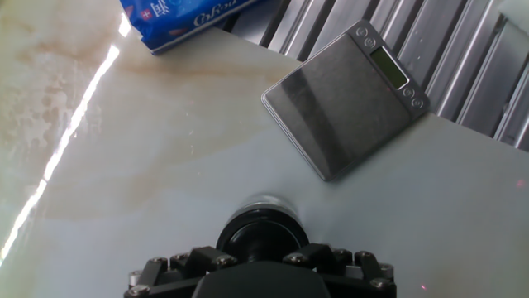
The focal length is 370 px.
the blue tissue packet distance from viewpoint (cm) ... 33.4
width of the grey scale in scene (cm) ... 12.6
